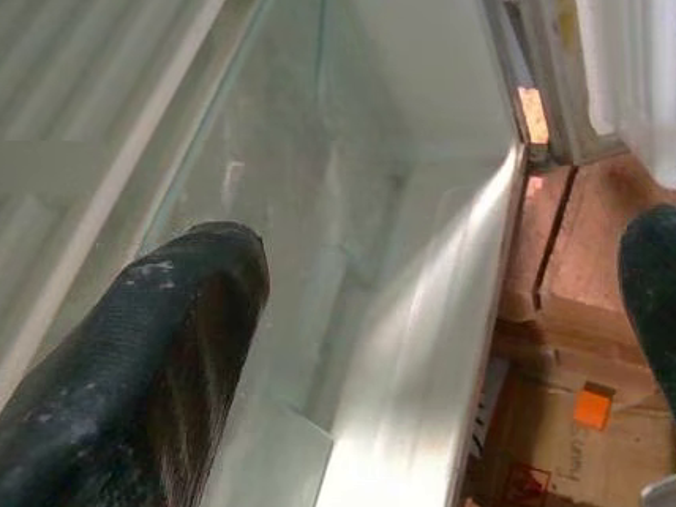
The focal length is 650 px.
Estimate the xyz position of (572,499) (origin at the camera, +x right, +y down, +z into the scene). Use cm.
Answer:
(22.1, 23.2, 59.7)

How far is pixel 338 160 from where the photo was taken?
0.420 m

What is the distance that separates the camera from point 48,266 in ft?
0.768

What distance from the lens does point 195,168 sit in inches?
11.39

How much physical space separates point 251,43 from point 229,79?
0.025m

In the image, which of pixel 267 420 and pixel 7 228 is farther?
pixel 267 420

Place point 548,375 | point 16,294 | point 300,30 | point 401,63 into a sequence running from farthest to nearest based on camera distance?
point 548,375, point 401,63, point 300,30, point 16,294

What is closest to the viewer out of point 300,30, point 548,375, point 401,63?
point 300,30

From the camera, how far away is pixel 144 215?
10.54 inches

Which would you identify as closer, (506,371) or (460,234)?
(460,234)

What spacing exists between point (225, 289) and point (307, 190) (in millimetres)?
311

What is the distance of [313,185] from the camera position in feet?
1.296

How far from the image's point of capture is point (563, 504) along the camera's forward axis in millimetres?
597

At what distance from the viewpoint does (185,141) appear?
0.925 feet

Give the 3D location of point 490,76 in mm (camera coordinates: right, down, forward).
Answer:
(104, -120, 424)

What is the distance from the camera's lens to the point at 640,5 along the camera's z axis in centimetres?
28.2

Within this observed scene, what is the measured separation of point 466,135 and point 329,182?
5.11 inches

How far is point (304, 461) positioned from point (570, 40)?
12.02 inches

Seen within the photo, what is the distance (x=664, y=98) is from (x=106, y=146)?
26.4cm

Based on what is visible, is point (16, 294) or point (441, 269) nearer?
point (16, 294)

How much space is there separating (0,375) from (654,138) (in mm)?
332

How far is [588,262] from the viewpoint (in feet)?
1.572

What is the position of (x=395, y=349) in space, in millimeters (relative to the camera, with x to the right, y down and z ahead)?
(39, 64, 435)
